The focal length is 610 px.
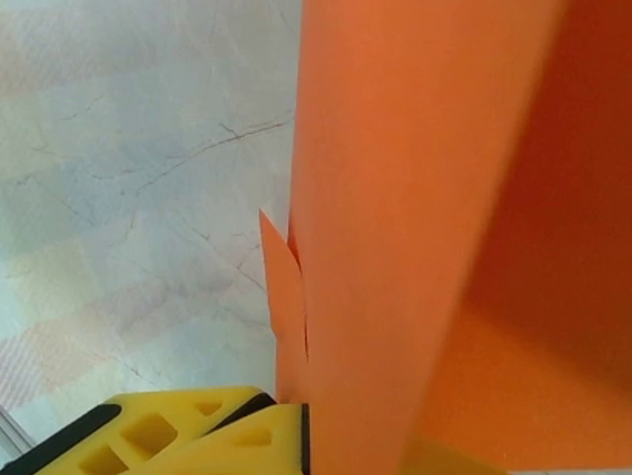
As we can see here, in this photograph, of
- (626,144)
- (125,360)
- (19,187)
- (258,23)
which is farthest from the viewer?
(19,187)

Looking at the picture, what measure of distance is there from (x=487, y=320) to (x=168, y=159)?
0.371 feet

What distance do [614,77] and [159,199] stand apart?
14.6cm

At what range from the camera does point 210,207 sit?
0.171m

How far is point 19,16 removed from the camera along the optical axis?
0.732 feet

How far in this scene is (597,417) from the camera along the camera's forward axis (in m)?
0.097

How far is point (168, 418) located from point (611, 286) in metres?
0.104

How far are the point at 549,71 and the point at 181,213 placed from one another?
0.129m

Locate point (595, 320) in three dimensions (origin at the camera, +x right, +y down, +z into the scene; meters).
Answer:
(0.041, 0.012, 0.089)

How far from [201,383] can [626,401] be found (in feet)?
0.500

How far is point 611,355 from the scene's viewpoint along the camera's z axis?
0.090 metres

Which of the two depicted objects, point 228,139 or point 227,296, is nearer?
point 228,139

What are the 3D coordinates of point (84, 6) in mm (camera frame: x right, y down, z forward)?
(-72, -72, 183)

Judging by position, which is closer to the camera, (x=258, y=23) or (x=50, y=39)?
(x=258, y=23)

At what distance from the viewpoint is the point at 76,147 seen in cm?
22.5

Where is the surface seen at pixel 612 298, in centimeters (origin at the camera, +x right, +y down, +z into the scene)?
(4.2, 0.9, 8.6)

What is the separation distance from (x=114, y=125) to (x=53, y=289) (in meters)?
0.145

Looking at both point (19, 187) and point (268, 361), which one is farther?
point (19, 187)

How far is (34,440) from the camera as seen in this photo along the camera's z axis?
1.595 feet

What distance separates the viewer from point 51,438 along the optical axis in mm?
144

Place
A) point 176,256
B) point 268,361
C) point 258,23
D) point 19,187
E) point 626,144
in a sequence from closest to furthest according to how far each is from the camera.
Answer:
point 626,144
point 258,23
point 268,361
point 176,256
point 19,187

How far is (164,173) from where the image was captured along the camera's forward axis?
0.183m

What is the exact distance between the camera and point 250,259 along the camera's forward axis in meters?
0.164
